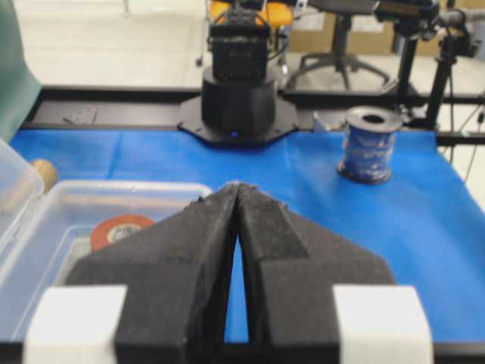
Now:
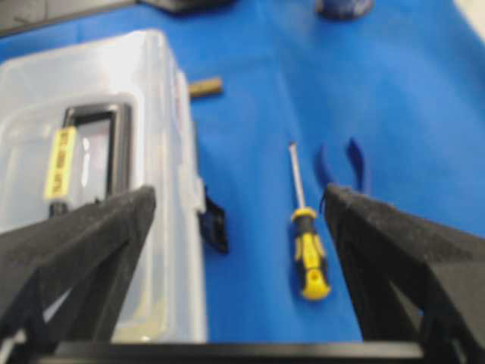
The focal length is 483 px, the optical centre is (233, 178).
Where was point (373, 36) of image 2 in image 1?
[388, 200]
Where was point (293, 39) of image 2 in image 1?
[314, 187]
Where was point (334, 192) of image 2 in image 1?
on the gripper
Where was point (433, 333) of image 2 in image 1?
on the gripper
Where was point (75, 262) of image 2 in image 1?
on the gripper
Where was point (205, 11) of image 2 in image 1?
[238, 149]
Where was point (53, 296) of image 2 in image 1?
on the gripper
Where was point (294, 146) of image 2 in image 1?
hidden
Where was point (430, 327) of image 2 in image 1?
on the gripper
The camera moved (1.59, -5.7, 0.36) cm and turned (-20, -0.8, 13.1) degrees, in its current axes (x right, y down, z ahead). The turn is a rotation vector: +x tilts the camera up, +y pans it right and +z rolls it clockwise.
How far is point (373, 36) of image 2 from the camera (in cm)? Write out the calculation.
Same point in image 1: (388, 200)
Lens distortion: small
With the camera's turn undone = (388, 200) rotated by (20, 0.8, -13.1) degrees = (386, -12)
Parallax in y = -12 - 36 = -48 px
Pixels from centre = -12 - 178 = -190 px
Depth = (focal length * move down - pixels from centre * move ahead) / parallax = (483 * (-5.7) - (-190) * 0.36) / (-48) = (-2753.1 - (-68.4)) / (-48) = -2684.7 / (-48) = 55.9 cm
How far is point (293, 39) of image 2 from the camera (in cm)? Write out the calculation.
Same point in image 1: (314, 187)
Lens distortion: small
With the camera's turn undone = (314, 187) rotated by (20, 0.8, -13.1) degrees = (306, -8)
Parallax in y = -8 - 39 = -47 px
Pixels from centre = -8 - 178 = -186 px
Depth = (focal length * move down - pixels from centre * move ahead) / parallax = (483 * (-5.7) - (-186) * 0.36) / (-47) = (-2753.1 - (-66.96)) / (-47) = -2686.14 / (-47) = 57.2 cm
